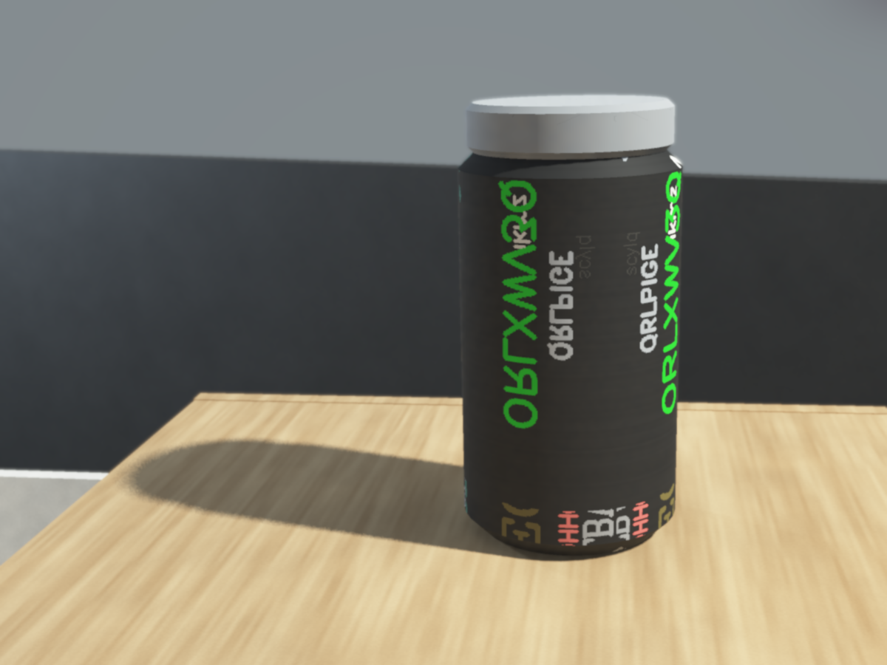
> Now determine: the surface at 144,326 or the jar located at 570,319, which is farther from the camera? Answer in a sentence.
The more distant is the surface at 144,326.
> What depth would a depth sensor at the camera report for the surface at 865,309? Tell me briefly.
Maybe 79.7cm.
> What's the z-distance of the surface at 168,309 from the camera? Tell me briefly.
109.5cm.
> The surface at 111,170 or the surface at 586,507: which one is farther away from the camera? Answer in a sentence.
It would be the surface at 111,170.
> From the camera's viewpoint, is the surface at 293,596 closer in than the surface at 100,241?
yep
